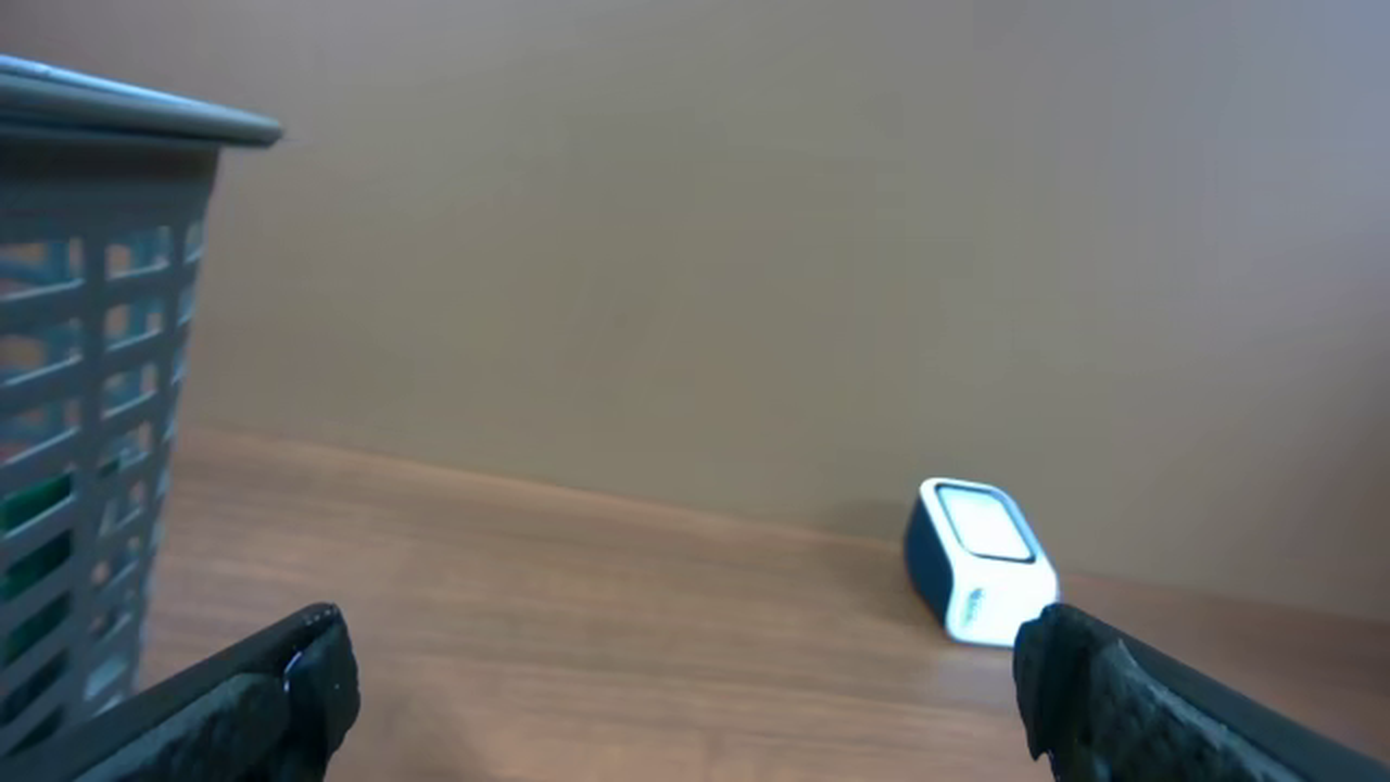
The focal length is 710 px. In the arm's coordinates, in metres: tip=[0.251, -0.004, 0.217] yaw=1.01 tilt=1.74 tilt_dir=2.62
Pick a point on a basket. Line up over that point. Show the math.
Basket: at (114, 144)
Going straight down, the gripper lands: below the picture
Offset right in the picture ~ -0.161 m
Offset up in the picture ~ 0.107 m
Picture right, in the arm's axes = (cos(yaw), sin(yaw)) = (cos(1.01), sin(1.01)) = (0.532, 0.847)
Picture up, in the arm's axes = (-sin(yaw), cos(yaw)) = (-0.847, 0.532)
Move = offset right * picture right + offset up * picture up = -0.161 * (0.532, 0.847) + 0.107 * (-0.847, 0.532) = (-0.176, -0.079) m
New position = tip + move = (0.251, -0.004) + (-0.176, -0.079) = (0.075, -0.083) m
Length of the move = sqrt((-0.176)**2 + (-0.079)**2) = 0.193 m
Lined up before the move (within 0.02 m)? 0.193 >= 0.02, so no
